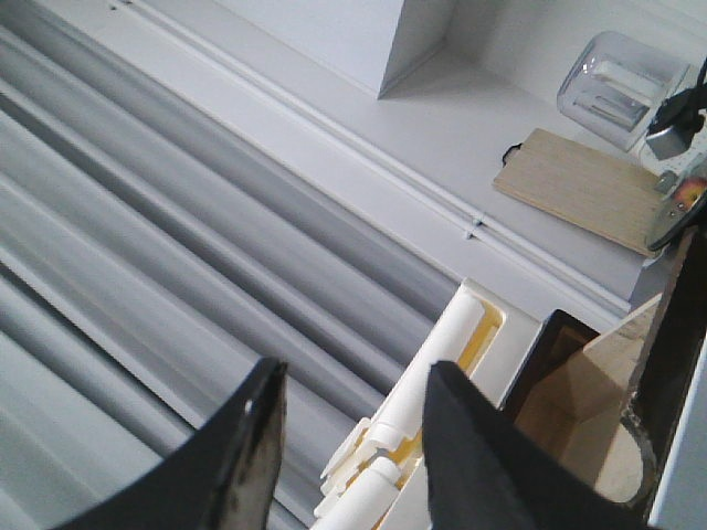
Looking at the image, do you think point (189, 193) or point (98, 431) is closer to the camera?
point (98, 431)

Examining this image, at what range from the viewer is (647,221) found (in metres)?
1.26

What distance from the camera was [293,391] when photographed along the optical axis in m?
0.89

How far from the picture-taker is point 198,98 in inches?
50.04

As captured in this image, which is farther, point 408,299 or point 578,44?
point 578,44

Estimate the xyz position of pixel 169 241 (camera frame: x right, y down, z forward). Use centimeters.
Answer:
(-34.7, -0.3, 102.8)

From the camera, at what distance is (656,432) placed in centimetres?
24.3

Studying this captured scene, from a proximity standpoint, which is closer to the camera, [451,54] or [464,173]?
[464,173]

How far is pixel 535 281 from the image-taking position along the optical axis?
1.14m

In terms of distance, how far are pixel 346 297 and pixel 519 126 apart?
2.315 feet

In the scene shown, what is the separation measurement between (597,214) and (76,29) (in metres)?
1.31

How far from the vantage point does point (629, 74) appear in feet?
4.07

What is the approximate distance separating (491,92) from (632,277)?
0.61m

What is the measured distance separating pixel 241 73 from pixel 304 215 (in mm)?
422

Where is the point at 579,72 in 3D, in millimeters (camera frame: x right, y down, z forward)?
(537, -408, 1311)

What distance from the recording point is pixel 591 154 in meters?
1.38

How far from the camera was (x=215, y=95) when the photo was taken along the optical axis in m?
1.28

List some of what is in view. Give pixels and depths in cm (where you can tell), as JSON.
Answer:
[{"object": "clear container", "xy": [619, 82]}, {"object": "wooden board", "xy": [587, 188], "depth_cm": 130.3}]
